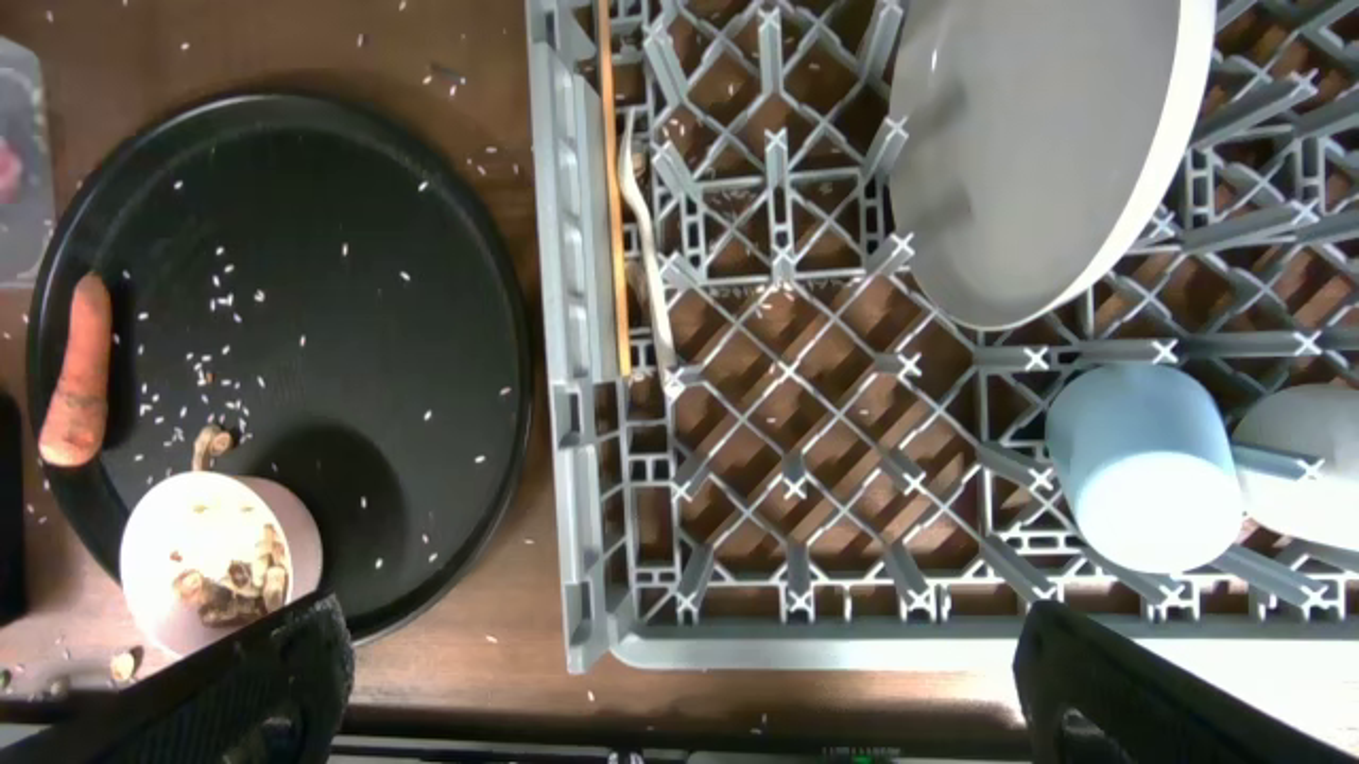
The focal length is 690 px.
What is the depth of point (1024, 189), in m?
0.290
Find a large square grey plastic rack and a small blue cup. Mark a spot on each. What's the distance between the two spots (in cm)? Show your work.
Large square grey plastic rack: at (807, 404), depth: about 40.4 cm
Small blue cup: at (1141, 461), depth: about 28.1 cm
Difference in the image plane: about 11.6 cm
Depth difference = 40.4 - 28.1 = 12.3 cm
Total distance = sqrt(difference in the image plane^2 + depth difference^2) = sqrt(11.6^2 + 12.3^2) = 16.9 cm
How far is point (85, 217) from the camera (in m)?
0.466
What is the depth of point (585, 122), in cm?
36.3
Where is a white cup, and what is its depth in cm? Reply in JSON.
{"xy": [1311, 419], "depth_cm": 31.6}
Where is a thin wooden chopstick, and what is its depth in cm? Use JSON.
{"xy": [616, 213], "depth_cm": 39.4}
